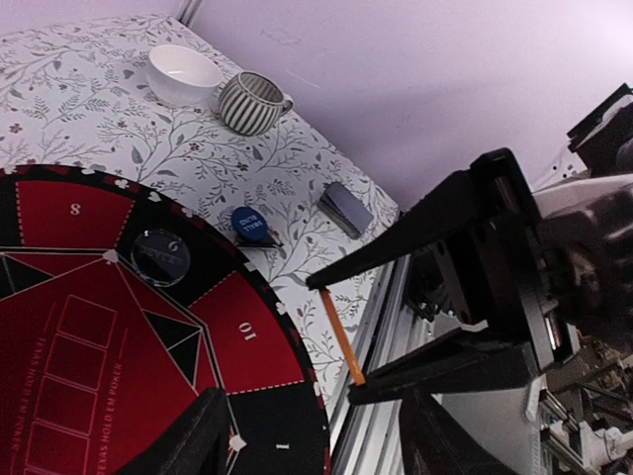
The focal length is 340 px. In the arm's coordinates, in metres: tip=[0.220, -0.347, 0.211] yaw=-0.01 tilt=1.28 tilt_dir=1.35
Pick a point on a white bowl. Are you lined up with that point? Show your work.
White bowl: at (188, 86)
Where the gripper would land if lowered straight down: (171, 446)
Error right in the picture ≈ -0.112 m, after correcting for the viewing angle (in raw pixels, the point is right of the landing spot)
Error up in the picture ≈ 0.392 m
Picture right, in the arm's axes = (cos(yaw), sin(yaw)) = (cos(-0.01), sin(-0.01)) = (1.000, -0.010)
Picture up, in the arm's axes = (-sin(yaw), cos(yaw)) = (0.010, 1.000)
Move = error right · picture right + error up · picture up = -0.112 · (1.000, -0.010) + 0.392 · (0.010, 1.000) = (-0.108, 0.393) m
Target = tip + move = (0.220, -0.347) + (-0.108, 0.393) = (0.112, 0.046) m
Distance to move = √((-0.108)² + 0.393²) = 0.408 m
Lined up (within 0.02 m)? 0.408 ≥ 0.02, so no
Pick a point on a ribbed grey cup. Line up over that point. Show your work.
Ribbed grey cup: at (253, 103)
Where the gripper would land if lowered straight down: (171, 446)
Error right in the picture ≈ -0.018 m, after correcting for the viewing angle (in raw pixels, the point is right of the landing spot)
Error up in the picture ≈ 0.427 m
Picture right, in the arm's axes = (cos(yaw), sin(yaw)) = (cos(-0.01), sin(-0.01)) = (1.000, -0.010)
Picture up, in the arm's axes = (-sin(yaw), cos(yaw)) = (0.010, 1.000)
Move = error right · picture right + error up · picture up = -0.018 · (1.000, -0.010) + 0.427 · (0.010, 1.000) = (-0.014, 0.427) m
Target = tip + move = (0.220, -0.347) + (-0.014, 0.427) = (0.206, 0.080) m
Distance to move = √((-0.014)² + 0.427²) = 0.427 m
Lined up already (within 0.02 m)? 0.427 ≥ 0.02, so no
